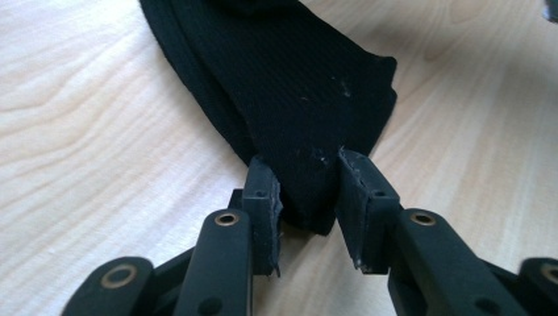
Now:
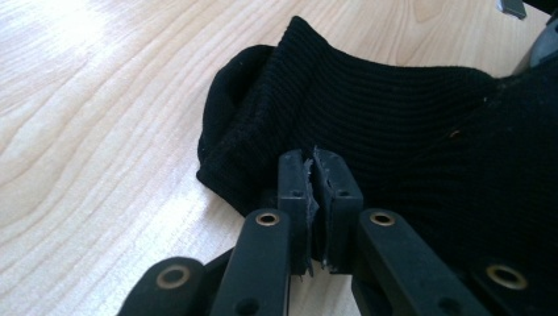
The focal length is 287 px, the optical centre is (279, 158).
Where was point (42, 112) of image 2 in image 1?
[92, 68]
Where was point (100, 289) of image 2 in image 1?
[121, 217]
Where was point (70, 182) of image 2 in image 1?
[107, 126]
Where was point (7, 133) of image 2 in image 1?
[62, 81]
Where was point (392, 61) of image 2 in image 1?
[421, 56]
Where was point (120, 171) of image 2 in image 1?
[150, 123]
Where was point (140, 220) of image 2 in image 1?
[162, 166]
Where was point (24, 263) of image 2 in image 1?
[62, 186]
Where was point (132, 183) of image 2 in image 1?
[159, 134]
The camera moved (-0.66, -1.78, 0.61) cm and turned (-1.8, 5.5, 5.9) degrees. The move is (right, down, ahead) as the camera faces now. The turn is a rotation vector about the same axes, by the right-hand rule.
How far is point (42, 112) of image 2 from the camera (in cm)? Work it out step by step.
Match in image 1: (92, 68)
Lens distortion: small
Corrected for the turn = (92, 68) rotated by (1.8, -5.5, -5.9) degrees = (38, 74)
Parallax in y = 74 − 112 = -38 px
Pixels from centre = 74 − 158 = -84 px
Depth = (focal length × move down − pixels from centre × move ahead) ÷ parallax = (287 × (-1.78) − (-84) × 0.61) ÷ (-38) = (-510.86 − (-51.24)) ÷ (-38) = -459.62 ÷ (-38) = 12.1 cm
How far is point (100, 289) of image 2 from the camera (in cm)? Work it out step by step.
Match in image 1: (121, 217)
Lens distortion: small
Corrected for the turn = (121, 217) rotated by (1.8, -5.5, -5.9) degrees = (91, 229)
Parallax in y = 229 − 289 = -60 px
Pixels from centre = 229 − 158 = 71 px
Depth = (focal length × move down − pixels from centre × move ahead) ÷ parallax = (287 × (-1.78) − 71 × 0.61) ÷ (-60) = (-510.86 − 43.31) ÷ (-60) = -554.17 ÷ (-60) = 9.2 cm
